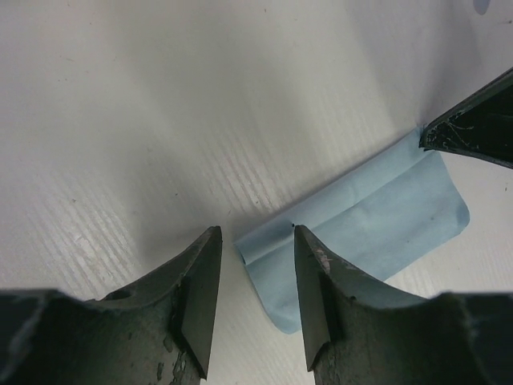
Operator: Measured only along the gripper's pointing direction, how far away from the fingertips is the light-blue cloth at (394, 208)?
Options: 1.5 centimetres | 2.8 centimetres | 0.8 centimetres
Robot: 2.8 centimetres
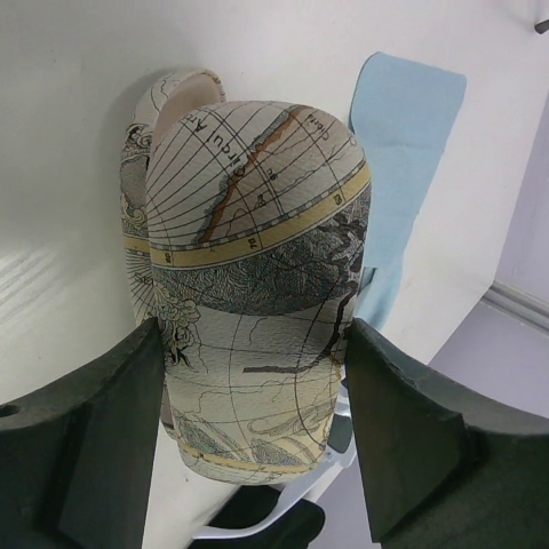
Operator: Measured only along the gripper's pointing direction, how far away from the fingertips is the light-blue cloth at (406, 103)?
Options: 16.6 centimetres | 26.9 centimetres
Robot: 16.6 centimetres
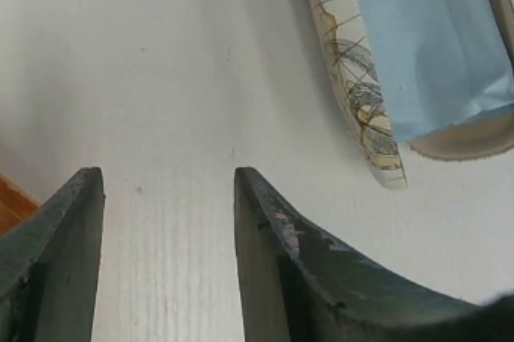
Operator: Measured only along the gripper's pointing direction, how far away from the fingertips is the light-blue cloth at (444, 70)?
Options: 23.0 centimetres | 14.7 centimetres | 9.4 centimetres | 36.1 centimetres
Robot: 9.4 centimetres
